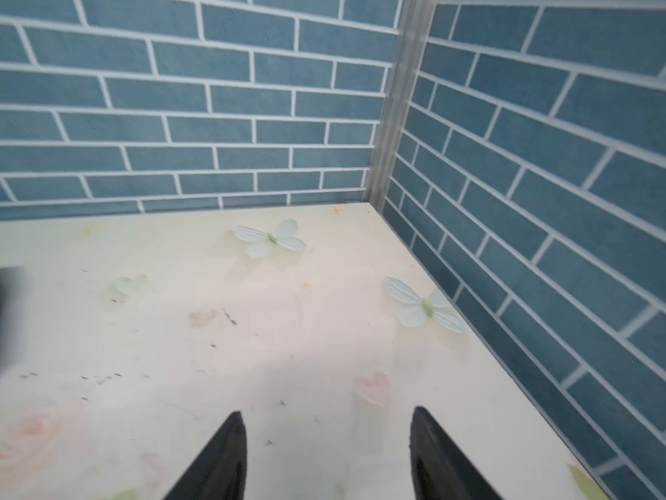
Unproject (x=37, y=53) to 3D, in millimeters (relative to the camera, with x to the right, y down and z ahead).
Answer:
(-350, -216, 321)

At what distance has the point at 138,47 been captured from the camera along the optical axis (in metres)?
0.346

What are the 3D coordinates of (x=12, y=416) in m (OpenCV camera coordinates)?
(-0.256, 0.124, 0.207)

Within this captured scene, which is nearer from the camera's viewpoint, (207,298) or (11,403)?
(11,403)

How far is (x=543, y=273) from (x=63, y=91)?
0.607 meters

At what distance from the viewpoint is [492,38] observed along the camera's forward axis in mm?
336

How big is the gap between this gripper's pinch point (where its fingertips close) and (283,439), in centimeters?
17.0

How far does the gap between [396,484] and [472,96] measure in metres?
0.401

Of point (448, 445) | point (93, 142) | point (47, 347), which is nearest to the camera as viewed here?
point (448, 445)

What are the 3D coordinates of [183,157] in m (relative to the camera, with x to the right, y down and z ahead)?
(-0.235, -0.135, 0.433)

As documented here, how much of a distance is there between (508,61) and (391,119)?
0.197m

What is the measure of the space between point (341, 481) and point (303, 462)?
0.032 m

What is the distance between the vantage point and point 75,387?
23.0 centimetres

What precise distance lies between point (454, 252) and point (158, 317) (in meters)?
0.397

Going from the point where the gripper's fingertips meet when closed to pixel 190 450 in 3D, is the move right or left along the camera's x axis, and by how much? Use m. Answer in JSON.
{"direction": "left", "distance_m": 0.109}

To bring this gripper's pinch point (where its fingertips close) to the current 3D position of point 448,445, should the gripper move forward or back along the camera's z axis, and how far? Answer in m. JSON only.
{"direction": "back", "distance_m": 0.018}

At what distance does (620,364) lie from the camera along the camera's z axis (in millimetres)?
258

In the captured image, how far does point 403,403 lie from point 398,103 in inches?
16.64

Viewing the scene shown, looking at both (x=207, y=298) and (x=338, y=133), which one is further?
(x=338, y=133)

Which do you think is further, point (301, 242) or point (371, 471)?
point (301, 242)

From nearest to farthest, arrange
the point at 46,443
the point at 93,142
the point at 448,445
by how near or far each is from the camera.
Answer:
the point at 448,445 → the point at 46,443 → the point at 93,142

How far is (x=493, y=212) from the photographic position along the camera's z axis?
1.173ft

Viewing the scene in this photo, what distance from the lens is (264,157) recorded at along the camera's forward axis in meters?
0.472

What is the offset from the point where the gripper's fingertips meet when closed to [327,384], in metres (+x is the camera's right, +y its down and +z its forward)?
(-0.001, 0.070, 0.179)

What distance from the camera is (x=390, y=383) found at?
0.285 m

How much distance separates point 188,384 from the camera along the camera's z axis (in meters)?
0.250

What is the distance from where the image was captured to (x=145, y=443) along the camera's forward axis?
8.26 inches
